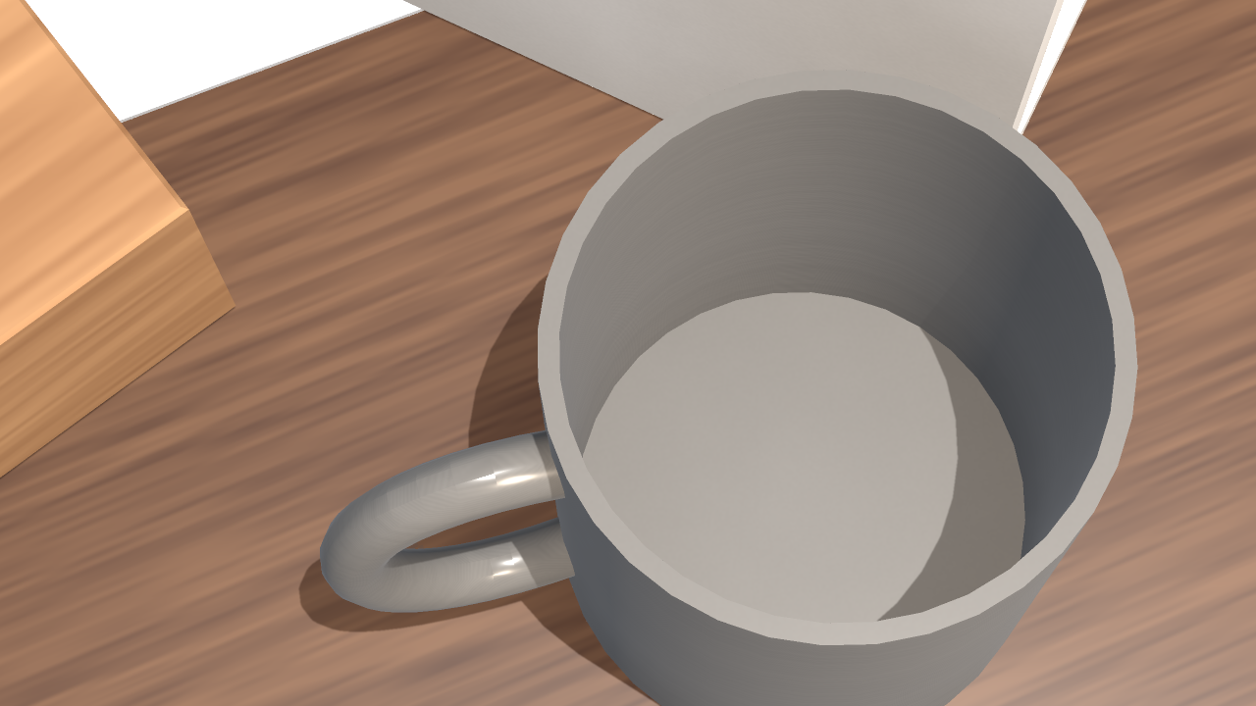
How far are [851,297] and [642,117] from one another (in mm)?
50

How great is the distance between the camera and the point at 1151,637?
470 millimetres

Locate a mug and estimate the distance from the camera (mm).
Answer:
(794,404), 477 mm

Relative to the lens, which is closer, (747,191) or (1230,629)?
(747,191)

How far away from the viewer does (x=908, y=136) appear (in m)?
0.404

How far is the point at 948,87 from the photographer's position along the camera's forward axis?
0.424 metres

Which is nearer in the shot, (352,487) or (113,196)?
(113,196)

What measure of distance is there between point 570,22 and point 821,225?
59mm

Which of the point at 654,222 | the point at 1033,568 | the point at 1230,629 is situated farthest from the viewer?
the point at 1230,629

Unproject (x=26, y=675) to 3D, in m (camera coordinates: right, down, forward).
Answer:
(-0.101, 0.054, 0.470)

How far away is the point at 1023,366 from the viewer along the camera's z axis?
0.447 metres

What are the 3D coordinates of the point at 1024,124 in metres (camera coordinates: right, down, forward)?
(0.069, -0.040, 0.484)

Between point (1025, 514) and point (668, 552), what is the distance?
6.0 cm

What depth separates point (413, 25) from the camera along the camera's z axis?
0.502m

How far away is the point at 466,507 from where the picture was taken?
15.35 inches

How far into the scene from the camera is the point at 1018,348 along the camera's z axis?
44.5cm

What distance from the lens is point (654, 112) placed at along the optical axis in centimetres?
49.4
